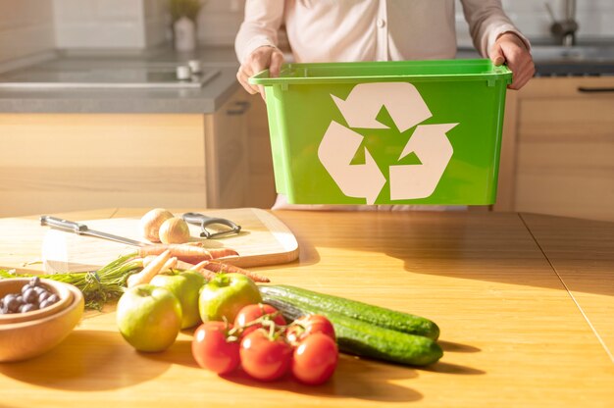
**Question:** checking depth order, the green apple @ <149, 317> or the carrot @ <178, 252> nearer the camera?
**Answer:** The green apple is the nearer one.

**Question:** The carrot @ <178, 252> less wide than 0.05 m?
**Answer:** Yes.

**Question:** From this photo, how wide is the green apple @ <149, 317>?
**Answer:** It measures about 0.08 m.

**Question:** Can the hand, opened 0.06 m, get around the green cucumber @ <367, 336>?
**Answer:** Yes.

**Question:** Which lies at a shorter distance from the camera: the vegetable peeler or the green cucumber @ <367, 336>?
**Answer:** The closer one is the green cucumber.

